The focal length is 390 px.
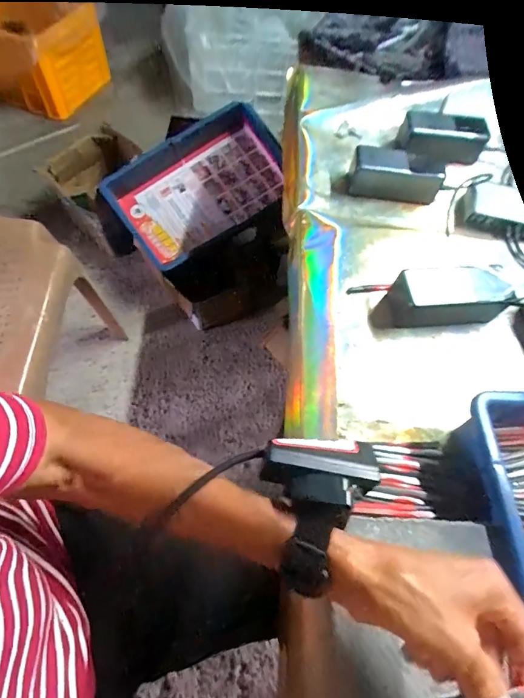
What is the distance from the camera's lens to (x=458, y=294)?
442 mm

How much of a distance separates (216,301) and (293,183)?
48.5 centimetres

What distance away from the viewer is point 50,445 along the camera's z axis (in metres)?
0.241

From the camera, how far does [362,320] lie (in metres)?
0.469

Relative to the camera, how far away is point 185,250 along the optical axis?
98.0 cm

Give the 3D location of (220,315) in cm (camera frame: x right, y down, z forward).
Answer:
(-11.0, -8.9, 104.4)

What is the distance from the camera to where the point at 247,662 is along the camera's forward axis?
0.759 meters

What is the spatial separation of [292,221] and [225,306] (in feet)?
1.621

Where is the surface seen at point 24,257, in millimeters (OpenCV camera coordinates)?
(-372, -144, 617)

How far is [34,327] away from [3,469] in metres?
0.428

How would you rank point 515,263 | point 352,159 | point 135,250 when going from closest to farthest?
point 515,263
point 352,159
point 135,250

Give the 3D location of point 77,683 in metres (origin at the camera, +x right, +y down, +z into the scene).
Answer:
(-0.129, 0.235, 0.277)

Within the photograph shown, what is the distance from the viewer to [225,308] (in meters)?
1.043

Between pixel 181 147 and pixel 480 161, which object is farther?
pixel 181 147

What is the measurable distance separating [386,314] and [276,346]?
22.48 inches

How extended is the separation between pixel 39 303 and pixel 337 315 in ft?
1.451

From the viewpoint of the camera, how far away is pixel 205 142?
3.261 feet

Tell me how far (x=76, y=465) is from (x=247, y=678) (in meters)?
0.750

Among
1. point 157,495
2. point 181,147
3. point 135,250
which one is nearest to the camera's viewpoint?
point 157,495

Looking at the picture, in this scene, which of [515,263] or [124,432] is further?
[515,263]

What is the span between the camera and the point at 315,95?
670 millimetres

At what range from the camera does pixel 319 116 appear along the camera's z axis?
2.147 ft

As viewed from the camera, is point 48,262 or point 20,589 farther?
point 48,262
